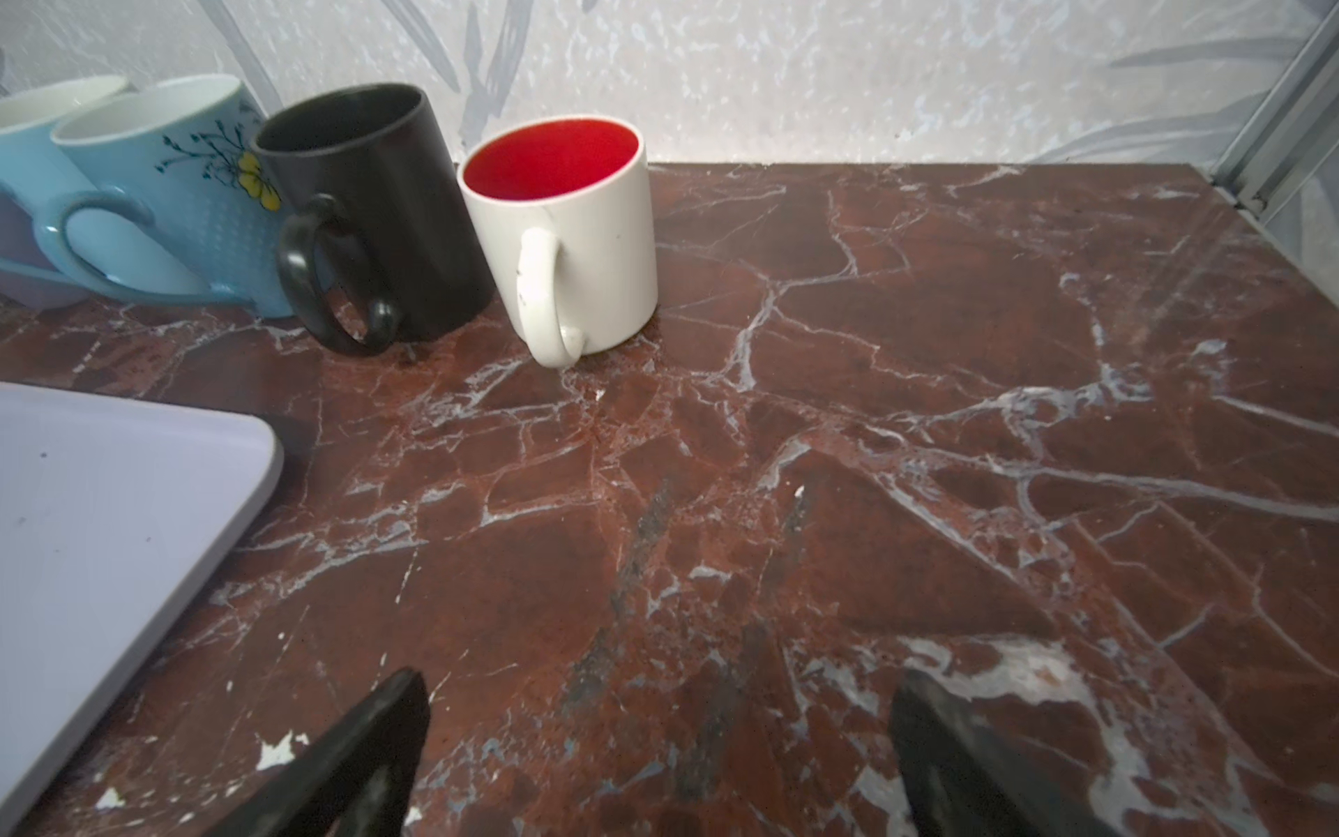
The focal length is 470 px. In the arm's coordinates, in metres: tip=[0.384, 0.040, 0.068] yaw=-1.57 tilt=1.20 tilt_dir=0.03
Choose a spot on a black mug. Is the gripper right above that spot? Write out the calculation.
Black mug: pixel (356, 161)
Going straight down, the gripper lands at: (663, 750)
Offset right in the picture ~ -0.121 m
Offset up in the picture ~ 0.188 m
Picture right, in the arm's axes = (cos(yaw), sin(yaw)) = (cos(-1.57), sin(-1.57)) = (0.001, -1.000)
Picture up, in the arm's axes = (-sin(yaw), cos(yaw)) = (1.000, 0.001)
Move = offset right * picture right + offset up * picture up = -0.121 * (0.001, -1.000) + 0.188 * (1.000, 0.001) = (0.188, 0.121) m
Goal = tip + move = (0.384, 0.040) + (0.188, 0.121) = (0.572, 0.161) m
Length of the move = sqrt(0.188**2 + 0.121**2) = 0.224 m
Lined up (within 0.02 m)? 0.224 >= 0.02, so no
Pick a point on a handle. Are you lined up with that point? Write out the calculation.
Handle: pixel (555, 341)
Going straight down, the gripper lands at: (663, 750)
Offset right in the picture ~ -0.038 m
Offset up in the picture ~ 0.126 m
Picture right, in the arm's axes = (cos(yaw), sin(yaw)) = (cos(-1.57), sin(-1.57)) = (0.001, -1.000)
Picture up, in the arm's axes = (-sin(yaw), cos(yaw)) = (1.000, 0.001)
Move = offset right * picture right + offset up * picture up = -0.038 * (0.001, -1.000) + 0.126 * (1.000, 0.001) = (0.126, 0.038) m
Goal = tip + move = (0.384, 0.040) + (0.126, 0.038) = (0.510, 0.078) m
Length of the move = sqrt(0.126**2 + 0.038**2) = 0.132 m
Lined up (within 0.02 m)? 0.132 >= 0.02, so no
